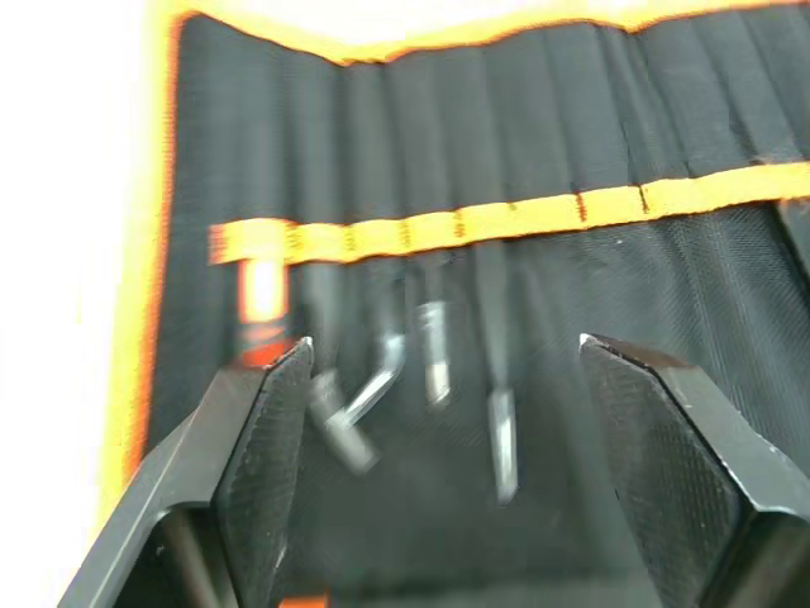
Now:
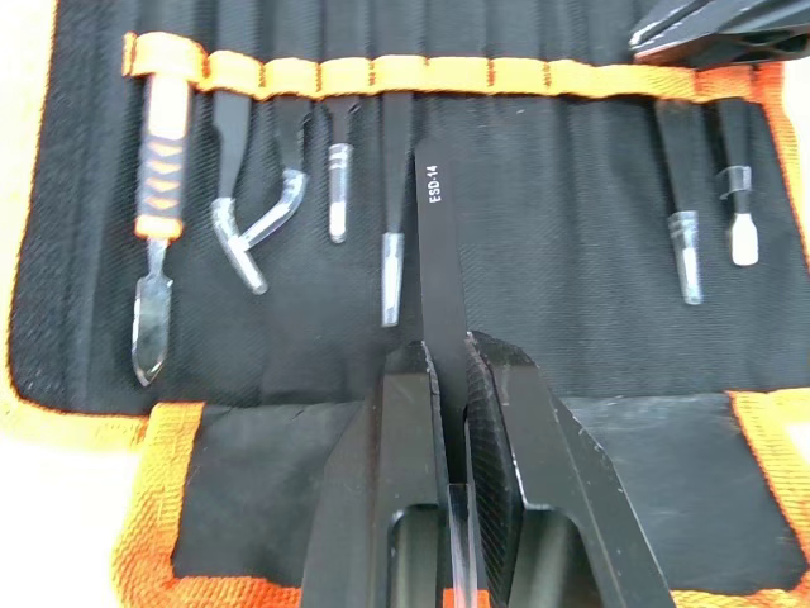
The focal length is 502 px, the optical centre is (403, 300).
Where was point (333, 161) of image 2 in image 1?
[430, 319]
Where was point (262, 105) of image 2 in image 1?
[353, 269]
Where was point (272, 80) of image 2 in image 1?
[359, 243]
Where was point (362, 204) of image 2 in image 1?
[465, 361]
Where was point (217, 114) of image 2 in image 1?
[310, 285]
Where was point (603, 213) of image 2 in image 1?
[736, 340]
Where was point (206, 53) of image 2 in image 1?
[293, 227]
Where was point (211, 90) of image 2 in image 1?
[302, 263]
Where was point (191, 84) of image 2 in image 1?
[282, 260]
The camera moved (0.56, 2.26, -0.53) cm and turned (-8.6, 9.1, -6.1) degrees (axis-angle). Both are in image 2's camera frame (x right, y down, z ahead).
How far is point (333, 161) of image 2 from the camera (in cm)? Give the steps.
Same point in image 1: (430, 319)
Lens distortion: small
Without the rotation = (430, 319) rotated by (8.6, -9.1, 6.1) degrees = (352, 242)
Disparity in y = 242 - 161 = 81 px
Pixels from centre = 242 - 300 = -58 px
Depth = (focal length * move down - pixels from centre * move ahead) / disparity = (502 * 2.26 - (-58) * (-0.53)) / 81 = (1134.52 - 30.74) / 81 = 1103.78 / 81 = 13.6 cm
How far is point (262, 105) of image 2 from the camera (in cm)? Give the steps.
Same point in image 1: (353, 269)
Lens distortion: small
Without the rotation = (353, 269) rotated by (8.6, -9.1, 6.1) degrees = (276, 180)
Disparity in y = 180 - 105 = 75 px
Pixels from centre = 180 - 300 = -120 px
Depth = (focal length * move down - pixels from centre * move ahead) / disparity = (502 * 2.26 - (-120) * (-0.53)) / 75 = (1134.52 - 63.6) / 75 = 1070.92 / 75 = 14.3 cm
